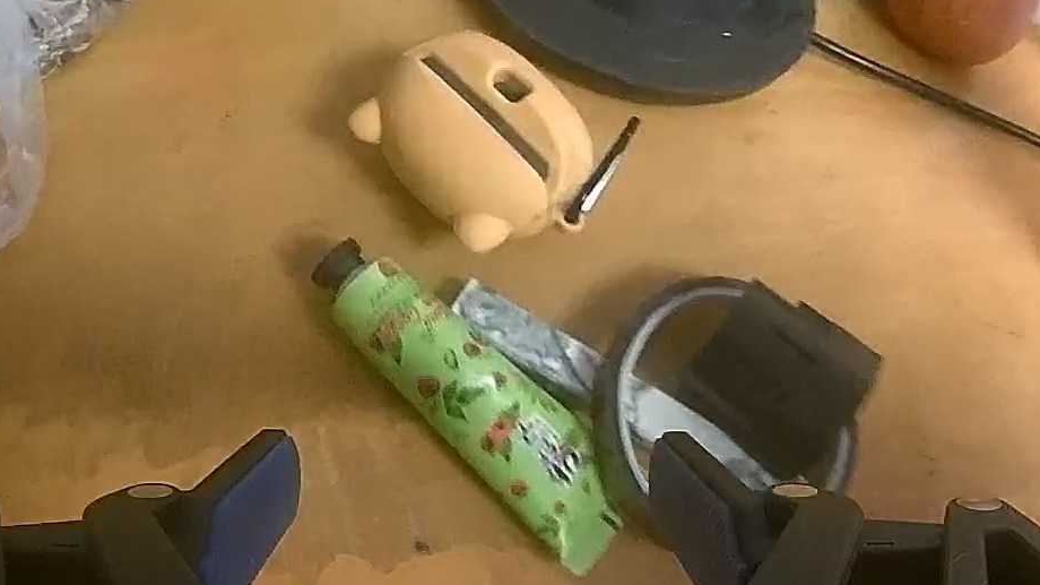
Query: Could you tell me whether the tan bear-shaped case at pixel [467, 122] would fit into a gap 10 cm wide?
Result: yes
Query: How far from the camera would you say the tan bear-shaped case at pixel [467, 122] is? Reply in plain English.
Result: In this image, the depth of the tan bear-shaped case at pixel [467, 122] is roughly 23.9 cm.
